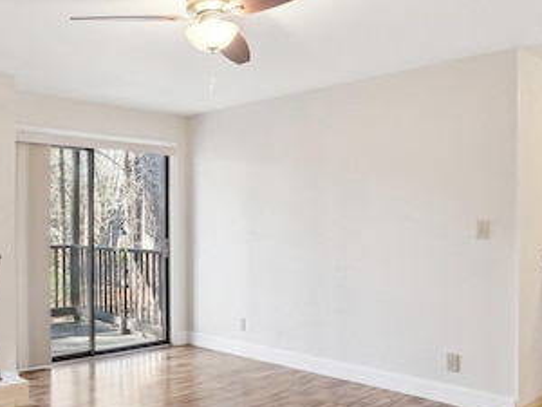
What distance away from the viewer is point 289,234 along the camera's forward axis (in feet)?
17.4

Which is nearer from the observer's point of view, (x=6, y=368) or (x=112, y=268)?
(x=6, y=368)

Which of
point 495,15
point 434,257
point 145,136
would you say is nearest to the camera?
point 495,15

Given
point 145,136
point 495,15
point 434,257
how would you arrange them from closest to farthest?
point 495,15
point 434,257
point 145,136

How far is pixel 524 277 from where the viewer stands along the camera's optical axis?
13.6 ft

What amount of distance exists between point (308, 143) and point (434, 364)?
2.08 m

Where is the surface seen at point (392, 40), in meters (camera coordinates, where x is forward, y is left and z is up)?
(3.88, -0.74, 1.02)

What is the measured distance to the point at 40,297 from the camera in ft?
16.1

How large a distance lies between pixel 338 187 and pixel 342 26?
5.64 ft

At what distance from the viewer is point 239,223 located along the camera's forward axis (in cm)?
571

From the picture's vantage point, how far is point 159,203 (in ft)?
20.2

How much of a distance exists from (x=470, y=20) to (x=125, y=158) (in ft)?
11.5

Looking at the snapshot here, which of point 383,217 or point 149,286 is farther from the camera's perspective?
point 149,286

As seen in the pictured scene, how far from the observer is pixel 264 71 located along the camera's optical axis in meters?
4.51

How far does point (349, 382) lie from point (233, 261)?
166 centimetres

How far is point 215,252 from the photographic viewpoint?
19.4 feet

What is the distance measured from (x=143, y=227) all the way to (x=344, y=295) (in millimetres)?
2339

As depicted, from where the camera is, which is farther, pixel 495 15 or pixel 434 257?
pixel 434 257

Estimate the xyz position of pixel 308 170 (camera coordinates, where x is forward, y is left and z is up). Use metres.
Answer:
(5.21, -0.29, 0.28)

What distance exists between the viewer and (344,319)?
16.1 ft

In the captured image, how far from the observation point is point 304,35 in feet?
12.1

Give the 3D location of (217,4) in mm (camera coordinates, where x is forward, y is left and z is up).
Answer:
(2820, 272, 953)

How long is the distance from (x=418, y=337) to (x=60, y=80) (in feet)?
11.3
